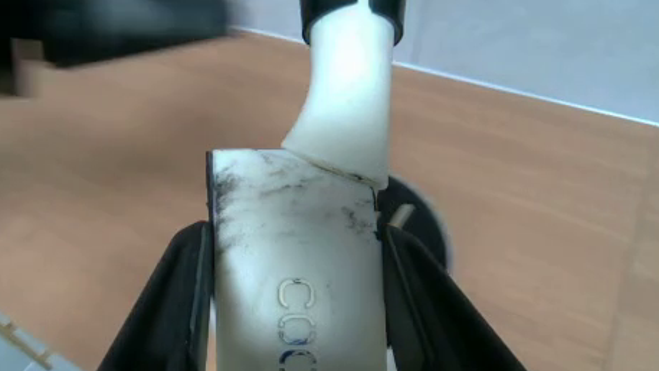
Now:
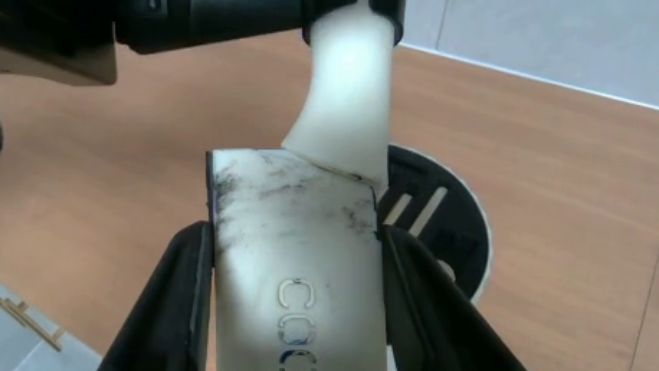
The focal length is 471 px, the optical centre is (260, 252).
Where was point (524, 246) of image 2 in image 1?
[500, 256]
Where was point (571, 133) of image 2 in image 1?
[545, 143]
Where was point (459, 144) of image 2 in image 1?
[437, 156]
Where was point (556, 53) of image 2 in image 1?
[526, 67]
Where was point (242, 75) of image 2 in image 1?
[225, 92]
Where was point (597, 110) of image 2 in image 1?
[569, 120]
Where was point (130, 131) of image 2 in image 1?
[115, 150]
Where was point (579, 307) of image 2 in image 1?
[554, 314]
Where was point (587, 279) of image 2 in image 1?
[562, 287]
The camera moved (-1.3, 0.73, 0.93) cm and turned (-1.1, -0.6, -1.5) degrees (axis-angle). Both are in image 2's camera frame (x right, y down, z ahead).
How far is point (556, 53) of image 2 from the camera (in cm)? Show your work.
In image 1: (526, 67)
Lens distortion: small
With the camera's turn undone = (526, 67) rotated by (1.1, 0.6, 1.5) degrees = (540, 63)
Disparity in x = 540 - 556 = -16 px
Pixels from centre = 540 - 260 = 280 px
Depth = (focal length * move right - pixels from centre * move ahead) / disparity = (471 * (-1.3) - 280 * 0.93) / (-16) = (-612.3 - 260.4) / (-16) = -872.7 / (-16) = 54.5 cm
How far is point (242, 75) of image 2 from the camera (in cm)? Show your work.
In image 1: (225, 92)
Lens distortion: small
With the camera's turn undone = (225, 92) rotated by (1.1, 0.6, 1.5) degrees = (234, 81)
Disparity in x = 234 - 242 = -8 px, too small to triangulate
Depth ~ 73.3 cm
